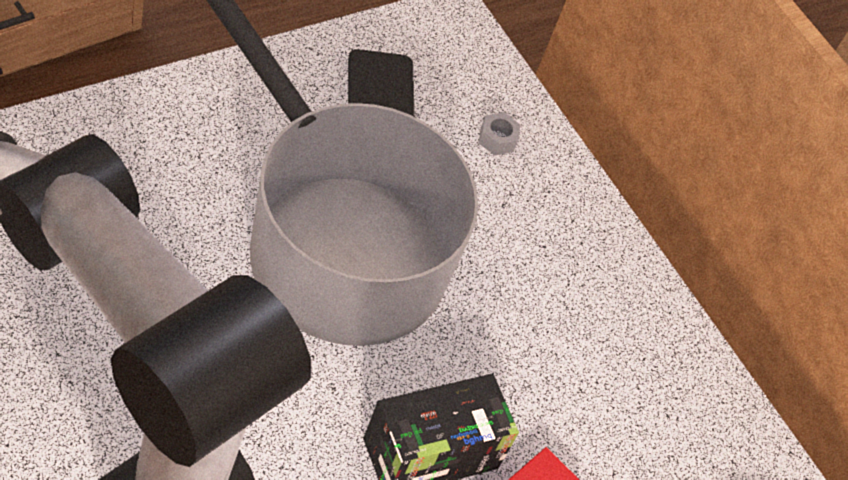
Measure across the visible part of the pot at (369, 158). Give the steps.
Actual size ≈ 18.3 cm
Opposite edges: (260, 177), (452, 145)
Apparent size = sqrt((452 - 260)^2 + (177 - 145)^2) = 195 px
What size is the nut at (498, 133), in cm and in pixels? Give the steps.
Actual size ≈ 4.1 cm
Opposite edges: (480, 131), (518, 136)
Apparent size = sqrt((518 - 480)^2 + (136 - 131)^2) = 38 px
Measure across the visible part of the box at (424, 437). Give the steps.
Actual size ≈ 13.1 cm
Opposite edges: (368, 451), (512, 417)
Apparent size = sqrt((512 - 368)^2 + (451 - 417)^2) = 148 px
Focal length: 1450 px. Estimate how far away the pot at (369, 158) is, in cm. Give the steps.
Distance from the camera = focal length * actual size / apparent size = 1450 * 18.3 / 195 = 136.1 cm
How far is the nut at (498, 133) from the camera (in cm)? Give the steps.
Distance from the camera = focal length * actual size / apparent size = 1450 * 4.1 / 38 = 156.4 cm
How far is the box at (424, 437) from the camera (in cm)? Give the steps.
Distance from the camera = focal length * actual size / apparent size = 1450 * 13.1 / 148 = 128.3 cm
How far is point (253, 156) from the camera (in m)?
1.446
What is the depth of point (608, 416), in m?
1.360
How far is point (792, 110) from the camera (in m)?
1.521
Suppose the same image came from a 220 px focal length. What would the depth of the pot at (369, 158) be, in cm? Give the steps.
Distance from the camera = focal length * actual size / apparent size = 220 * 18.3 / 195 = 20.6 cm
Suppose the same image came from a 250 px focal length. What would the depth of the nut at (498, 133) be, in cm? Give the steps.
Distance from the camera = focal length * actual size / apparent size = 250 * 4.1 / 38 = 27.0 cm
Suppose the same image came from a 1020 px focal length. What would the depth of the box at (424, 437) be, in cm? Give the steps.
Distance from the camera = focal length * actual size / apparent size = 1020 * 13.1 / 148 = 90.3 cm
